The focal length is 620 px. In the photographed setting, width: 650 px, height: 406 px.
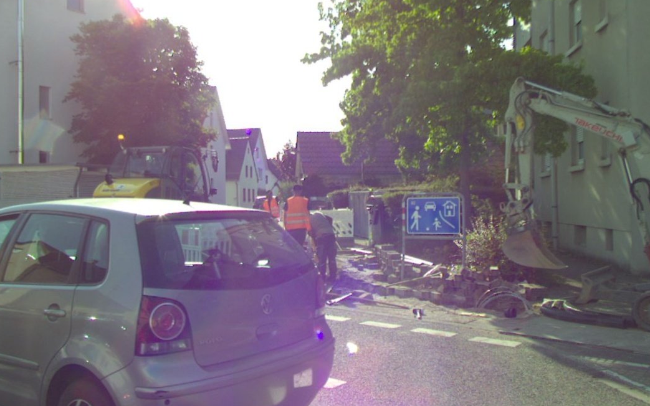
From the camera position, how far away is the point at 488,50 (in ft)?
43.8

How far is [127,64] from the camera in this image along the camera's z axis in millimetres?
24457

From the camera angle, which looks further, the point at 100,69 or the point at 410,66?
the point at 100,69

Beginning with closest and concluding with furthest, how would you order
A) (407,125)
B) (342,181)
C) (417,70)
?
(407,125)
(417,70)
(342,181)

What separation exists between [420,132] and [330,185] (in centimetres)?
1543

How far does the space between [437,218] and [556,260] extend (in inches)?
95.2

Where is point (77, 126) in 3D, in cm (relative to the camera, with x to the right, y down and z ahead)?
(-1002, -300, 2428)

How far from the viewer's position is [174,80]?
87.7ft

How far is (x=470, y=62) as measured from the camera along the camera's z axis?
1408 centimetres

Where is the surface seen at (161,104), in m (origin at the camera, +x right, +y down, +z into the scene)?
(-6.58, -3.83, 24.42)

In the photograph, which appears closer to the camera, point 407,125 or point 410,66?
point 407,125

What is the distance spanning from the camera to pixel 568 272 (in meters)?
8.48

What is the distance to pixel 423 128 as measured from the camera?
13839mm

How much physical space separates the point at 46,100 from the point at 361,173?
47.8ft

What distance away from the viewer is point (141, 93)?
23692mm

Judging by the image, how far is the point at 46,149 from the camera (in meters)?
25.7

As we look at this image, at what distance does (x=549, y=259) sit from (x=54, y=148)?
2308 centimetres

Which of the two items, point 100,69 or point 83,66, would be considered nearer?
point 100,69

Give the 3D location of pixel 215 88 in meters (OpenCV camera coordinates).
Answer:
(-4.81, -4.90, 26.96)

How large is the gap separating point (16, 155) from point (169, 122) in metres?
6.42

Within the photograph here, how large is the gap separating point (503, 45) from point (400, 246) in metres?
5.46

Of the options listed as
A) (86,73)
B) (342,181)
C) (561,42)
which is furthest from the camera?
(342,181)

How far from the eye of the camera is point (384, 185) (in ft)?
98.0
